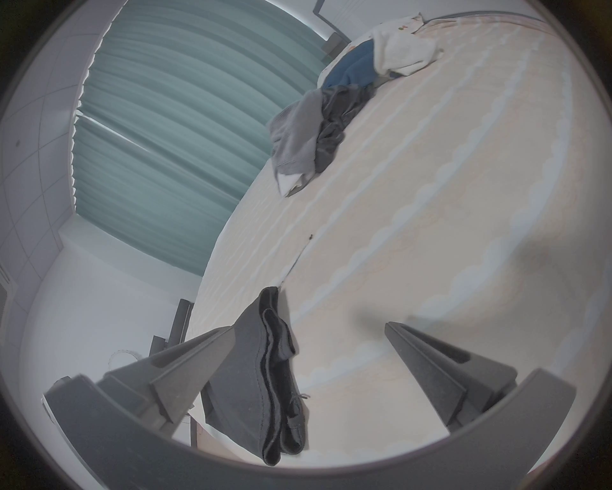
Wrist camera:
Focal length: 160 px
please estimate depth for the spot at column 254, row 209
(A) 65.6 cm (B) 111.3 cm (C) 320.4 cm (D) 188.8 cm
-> A
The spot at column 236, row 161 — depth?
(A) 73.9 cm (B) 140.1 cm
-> B
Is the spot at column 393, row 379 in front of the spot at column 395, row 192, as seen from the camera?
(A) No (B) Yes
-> B
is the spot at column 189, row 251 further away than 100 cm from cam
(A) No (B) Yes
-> B
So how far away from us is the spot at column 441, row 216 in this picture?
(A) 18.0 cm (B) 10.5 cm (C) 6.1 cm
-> B
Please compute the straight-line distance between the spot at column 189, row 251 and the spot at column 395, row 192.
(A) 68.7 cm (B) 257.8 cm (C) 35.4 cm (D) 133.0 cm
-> B
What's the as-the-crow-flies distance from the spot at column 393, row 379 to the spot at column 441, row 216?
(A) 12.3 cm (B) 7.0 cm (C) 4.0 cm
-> A
